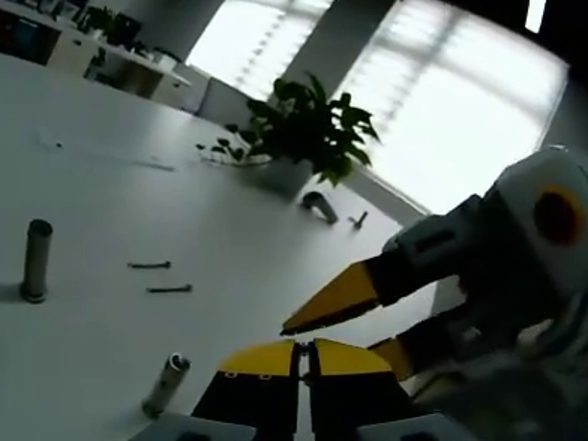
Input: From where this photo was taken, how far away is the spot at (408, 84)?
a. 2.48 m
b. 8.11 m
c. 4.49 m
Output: a
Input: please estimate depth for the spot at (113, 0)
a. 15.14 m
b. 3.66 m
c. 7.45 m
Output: b
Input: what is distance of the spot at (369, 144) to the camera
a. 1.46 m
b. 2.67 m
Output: b
